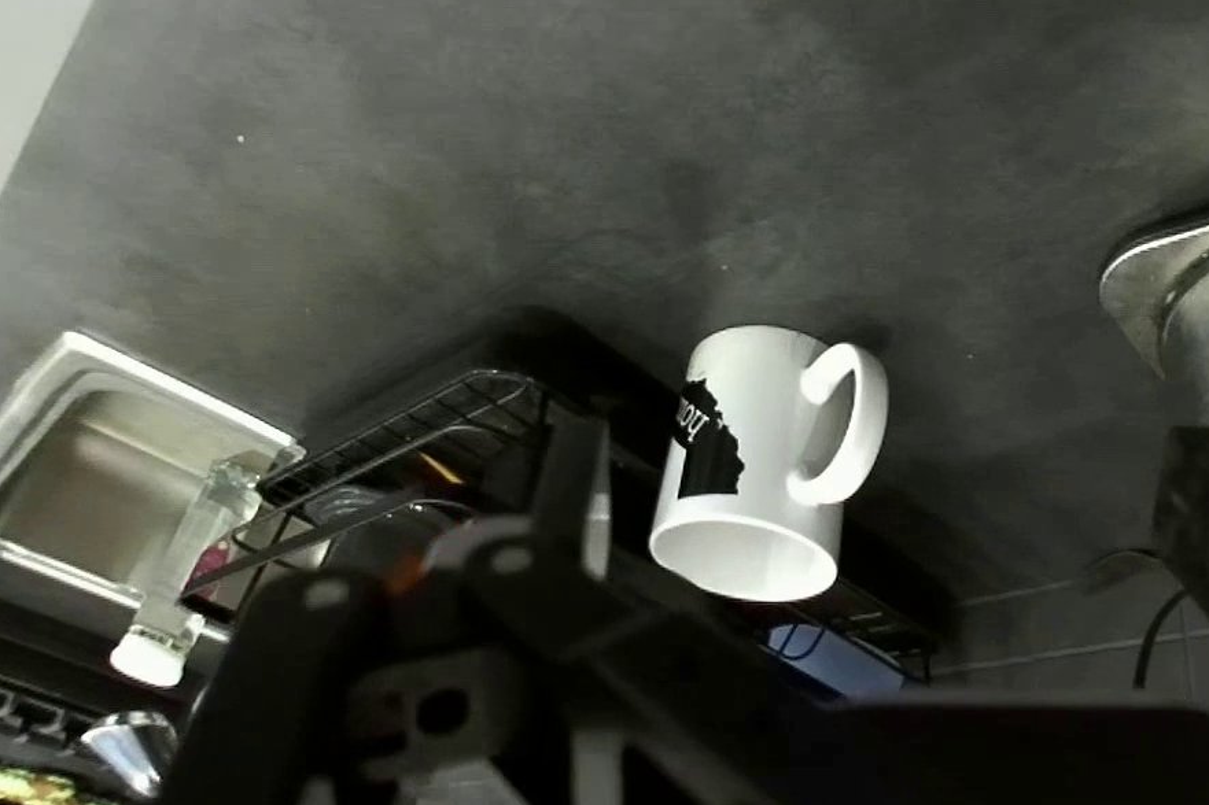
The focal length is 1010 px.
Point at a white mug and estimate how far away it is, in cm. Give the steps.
Pixel: (770, 429)
Opposite edges: (741, 599), (800, 333)
Apparent span = √((800 − 741)² + (599 − 333)²) = 272 px
Real span ≈ 13.3 cm
Distance = focal length × real span / apparent span = 1010 × 13.3 / 272 = 49.4 cm
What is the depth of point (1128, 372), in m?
0.471
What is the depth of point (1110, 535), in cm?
58.2
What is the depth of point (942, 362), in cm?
49.1
